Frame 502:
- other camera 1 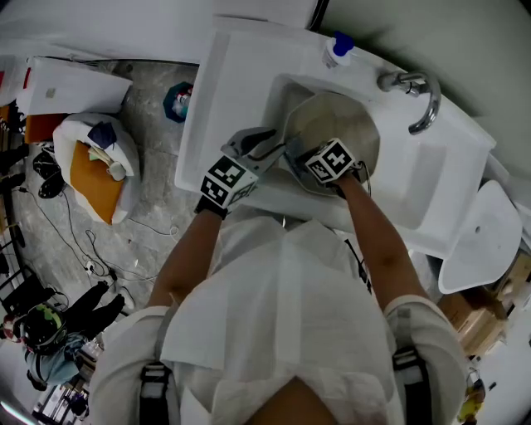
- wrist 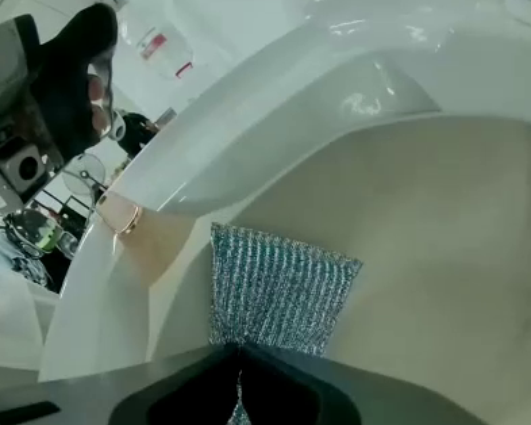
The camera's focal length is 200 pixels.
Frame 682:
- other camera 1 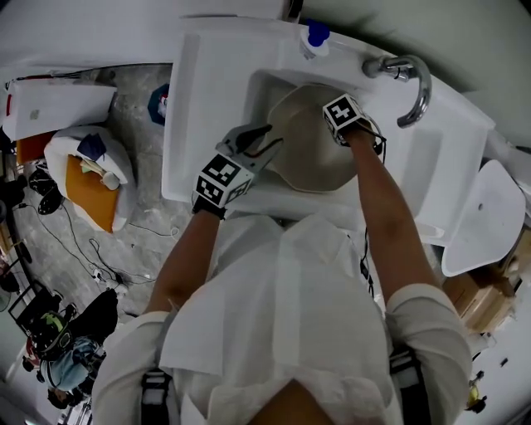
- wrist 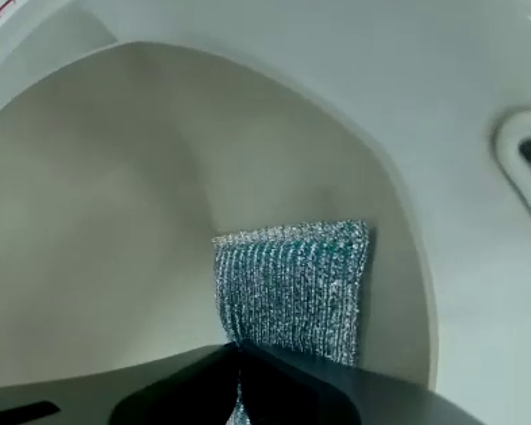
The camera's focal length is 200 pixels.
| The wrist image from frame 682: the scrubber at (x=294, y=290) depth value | 10.0 centimetres |
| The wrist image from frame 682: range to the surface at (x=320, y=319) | 9.4 centimetres |
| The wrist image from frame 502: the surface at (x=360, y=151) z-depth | 12.5 centimetres |
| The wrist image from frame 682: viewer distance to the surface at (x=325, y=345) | 9.2 centimetres |
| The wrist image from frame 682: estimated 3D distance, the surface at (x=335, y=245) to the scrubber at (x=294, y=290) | 3.1 centimetres |
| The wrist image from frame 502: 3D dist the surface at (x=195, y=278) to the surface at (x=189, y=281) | 0.4 centimetres |
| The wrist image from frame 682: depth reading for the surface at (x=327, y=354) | 9.1 centimetres |
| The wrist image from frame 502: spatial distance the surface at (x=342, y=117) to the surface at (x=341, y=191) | 8.6 centimetres |
